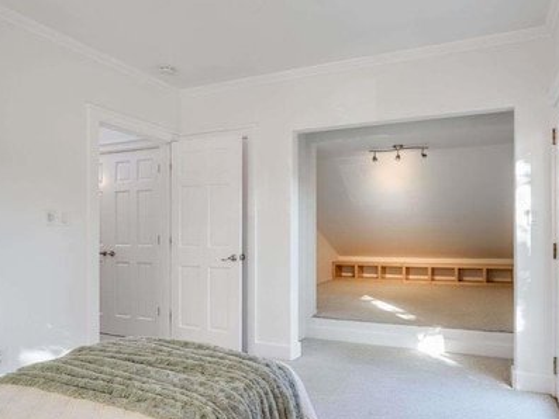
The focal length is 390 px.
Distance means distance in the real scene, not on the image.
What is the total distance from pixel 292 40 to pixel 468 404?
116 inches

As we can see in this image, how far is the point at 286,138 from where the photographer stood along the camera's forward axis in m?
3.68

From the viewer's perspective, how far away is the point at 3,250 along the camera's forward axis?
9.14 feet

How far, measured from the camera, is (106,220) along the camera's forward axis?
4688mm

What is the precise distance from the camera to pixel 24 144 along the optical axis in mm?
2973

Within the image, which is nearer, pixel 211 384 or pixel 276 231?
pixel 211 384

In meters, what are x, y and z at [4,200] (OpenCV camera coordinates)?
(-1.79, -0.05, 2.83)

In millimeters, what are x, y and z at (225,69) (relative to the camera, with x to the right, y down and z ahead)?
(-454, -1266, 3682)

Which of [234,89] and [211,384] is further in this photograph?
[234,89]

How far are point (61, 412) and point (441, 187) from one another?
538 cm

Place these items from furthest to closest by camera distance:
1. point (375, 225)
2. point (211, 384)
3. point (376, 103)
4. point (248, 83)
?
point (375, 225)
point (248, 83)
point (376, 103)
point (211, 384)

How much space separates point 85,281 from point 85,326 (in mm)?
354

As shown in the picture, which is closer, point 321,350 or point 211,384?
point 211,384

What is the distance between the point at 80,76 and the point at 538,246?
12.4 ft

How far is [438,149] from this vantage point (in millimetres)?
5088

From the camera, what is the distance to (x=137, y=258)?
4409mm

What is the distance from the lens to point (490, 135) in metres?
4.52

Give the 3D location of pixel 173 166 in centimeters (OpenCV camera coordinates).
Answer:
(-105, -43, 416)

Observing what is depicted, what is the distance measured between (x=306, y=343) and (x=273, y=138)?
2.15 m

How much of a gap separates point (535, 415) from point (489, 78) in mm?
2423

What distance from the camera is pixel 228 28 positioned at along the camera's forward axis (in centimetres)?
295

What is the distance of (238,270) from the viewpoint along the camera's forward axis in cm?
371

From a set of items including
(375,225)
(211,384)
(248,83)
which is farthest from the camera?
(375,225)
